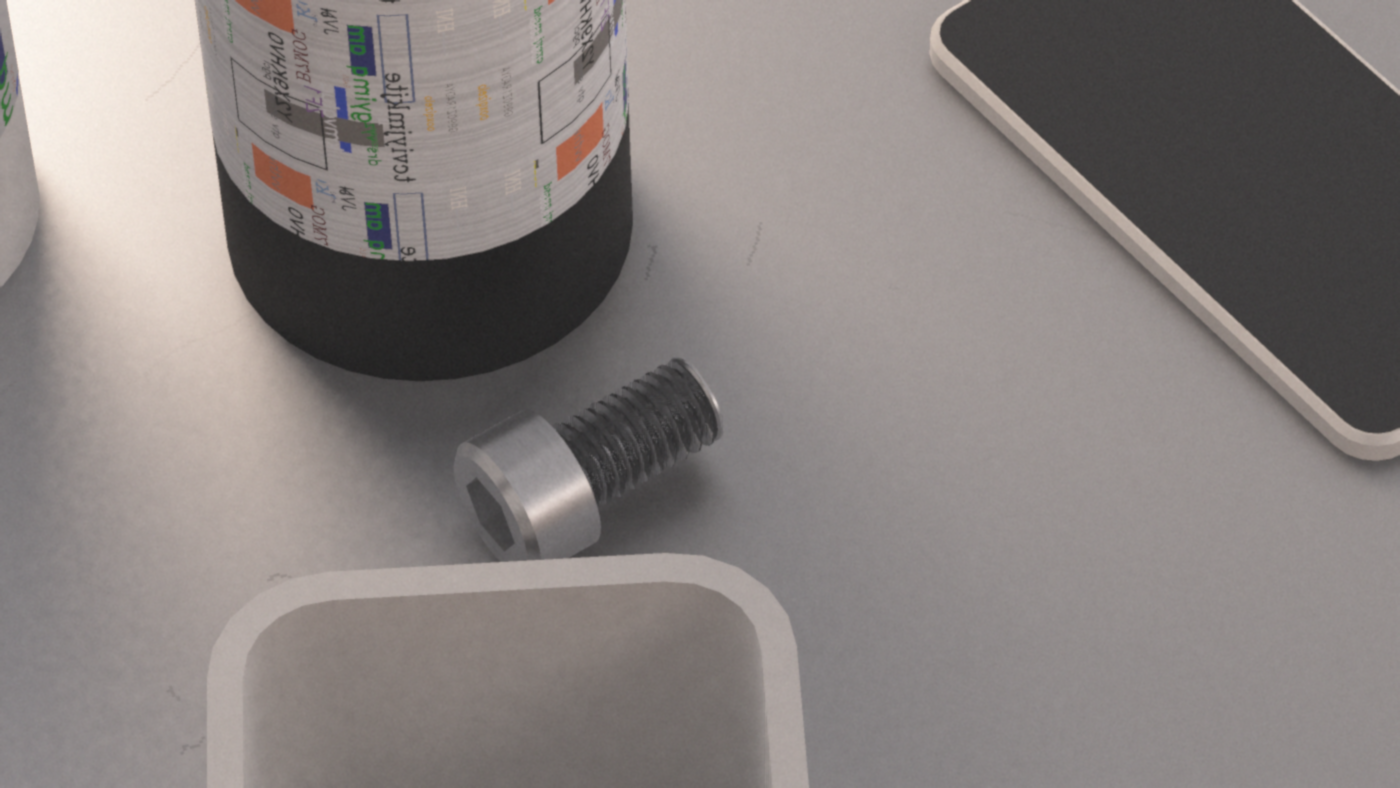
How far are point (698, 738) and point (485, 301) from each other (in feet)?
0.422

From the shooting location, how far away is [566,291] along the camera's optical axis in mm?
1118

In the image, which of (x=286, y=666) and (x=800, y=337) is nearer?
(x=286, y=666)

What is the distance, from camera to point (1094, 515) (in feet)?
3.599

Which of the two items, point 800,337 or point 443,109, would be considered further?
point 800,337

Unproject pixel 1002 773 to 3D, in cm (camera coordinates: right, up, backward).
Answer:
(6.0, -7.6, -105.8)

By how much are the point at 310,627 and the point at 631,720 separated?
6.9cm

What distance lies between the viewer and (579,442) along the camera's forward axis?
1.080 metres

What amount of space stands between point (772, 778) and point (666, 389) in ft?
0.509

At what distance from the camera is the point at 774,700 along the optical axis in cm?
96.3

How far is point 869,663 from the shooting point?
1.075 m

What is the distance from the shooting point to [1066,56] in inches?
45.86

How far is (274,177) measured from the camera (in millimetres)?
1084

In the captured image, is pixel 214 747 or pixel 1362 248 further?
pixel 1362 248

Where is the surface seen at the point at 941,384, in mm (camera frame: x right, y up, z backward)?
(51, 2, -1119)

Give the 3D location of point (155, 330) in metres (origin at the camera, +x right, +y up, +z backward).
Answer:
(-0.116, 0.014, -1.131)

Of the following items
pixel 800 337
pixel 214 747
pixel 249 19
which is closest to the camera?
pixel 214 747

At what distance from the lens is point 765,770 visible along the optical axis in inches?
38.69

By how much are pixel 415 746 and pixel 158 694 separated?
7.8cm

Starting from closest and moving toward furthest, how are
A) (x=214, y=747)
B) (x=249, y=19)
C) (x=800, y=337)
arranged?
1. (x=214, y=747)
2. (x=249, y=19)
3. (x=800, y=337)

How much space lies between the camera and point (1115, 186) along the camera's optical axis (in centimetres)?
114.1

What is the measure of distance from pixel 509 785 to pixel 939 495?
0.410ft

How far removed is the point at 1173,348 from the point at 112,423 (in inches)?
8.83
